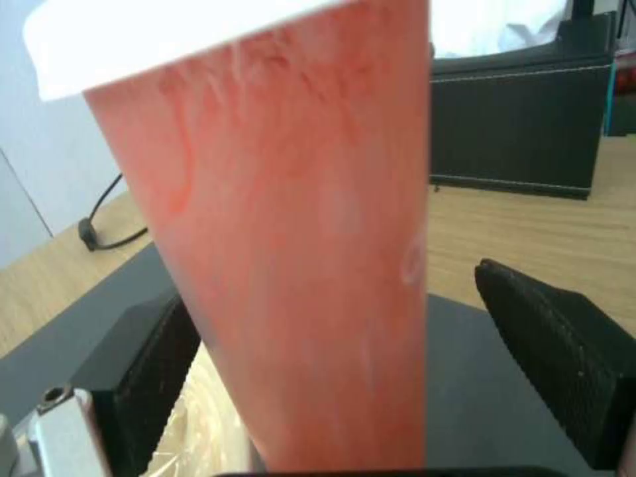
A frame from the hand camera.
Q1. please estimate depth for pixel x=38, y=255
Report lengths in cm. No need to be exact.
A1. 51

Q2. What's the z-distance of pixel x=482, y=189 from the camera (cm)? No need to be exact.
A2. 34

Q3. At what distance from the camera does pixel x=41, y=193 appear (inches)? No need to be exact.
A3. 34

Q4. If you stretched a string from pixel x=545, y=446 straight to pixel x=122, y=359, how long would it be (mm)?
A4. 193

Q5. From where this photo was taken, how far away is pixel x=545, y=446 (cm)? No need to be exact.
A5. 16

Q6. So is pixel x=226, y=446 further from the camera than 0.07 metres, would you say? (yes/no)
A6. yes

